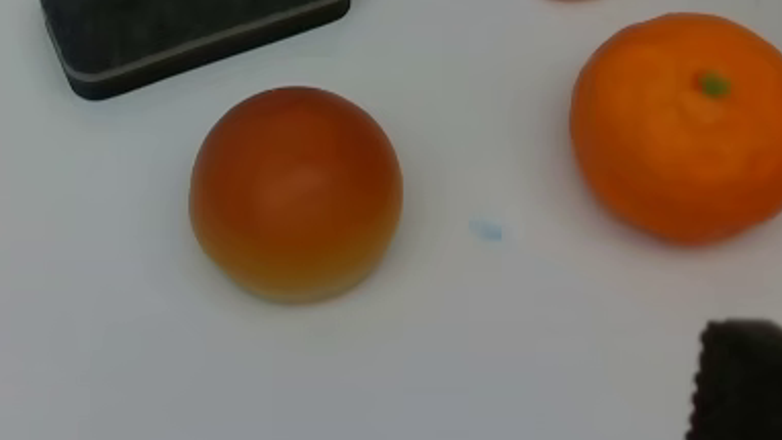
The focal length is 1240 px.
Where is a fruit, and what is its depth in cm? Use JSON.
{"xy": [293, 191], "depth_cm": 33.8}
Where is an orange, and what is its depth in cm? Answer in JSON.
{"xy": [692, 125], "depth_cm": 35.1}
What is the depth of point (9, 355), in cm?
35.5
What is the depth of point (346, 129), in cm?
35.1
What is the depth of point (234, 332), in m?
0.360
